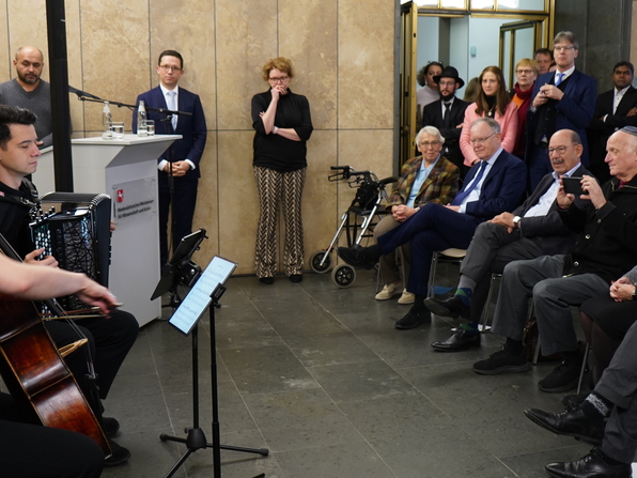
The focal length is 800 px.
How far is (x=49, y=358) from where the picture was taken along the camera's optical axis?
232 centimetres

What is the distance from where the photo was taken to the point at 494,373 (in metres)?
4.35

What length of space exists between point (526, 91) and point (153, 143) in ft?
10.5

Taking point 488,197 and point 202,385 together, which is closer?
point 202,385

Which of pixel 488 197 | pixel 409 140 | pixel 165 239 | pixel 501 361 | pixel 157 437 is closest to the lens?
pixel 157 437

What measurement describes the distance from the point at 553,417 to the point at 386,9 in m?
4.60

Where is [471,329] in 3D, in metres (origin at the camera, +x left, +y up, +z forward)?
(-0.94, -0.56, 4.86)

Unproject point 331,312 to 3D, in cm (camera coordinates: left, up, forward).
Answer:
(-10, -53, 572)

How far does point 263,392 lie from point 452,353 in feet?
4.14

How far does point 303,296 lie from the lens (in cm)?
624

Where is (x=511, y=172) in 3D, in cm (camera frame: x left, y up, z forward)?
(-129, 44, 525)

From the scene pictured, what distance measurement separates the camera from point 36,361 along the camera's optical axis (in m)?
2.30

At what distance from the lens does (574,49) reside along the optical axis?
20.7 ft

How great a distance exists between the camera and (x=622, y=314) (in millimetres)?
3486

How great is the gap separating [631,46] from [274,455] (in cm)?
623

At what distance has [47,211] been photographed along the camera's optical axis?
329cm

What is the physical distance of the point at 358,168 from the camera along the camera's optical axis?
287 inches

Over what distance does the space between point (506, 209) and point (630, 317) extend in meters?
1.85

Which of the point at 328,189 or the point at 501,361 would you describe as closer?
the point at 501,361

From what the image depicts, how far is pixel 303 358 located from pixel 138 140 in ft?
5.46

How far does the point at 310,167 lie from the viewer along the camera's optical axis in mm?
7195

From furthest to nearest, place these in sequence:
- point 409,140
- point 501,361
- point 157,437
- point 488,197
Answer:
1. point 409,140
2. point 488,197
3. point 501,361
4. point 157,437

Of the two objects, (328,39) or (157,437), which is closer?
(157,437)
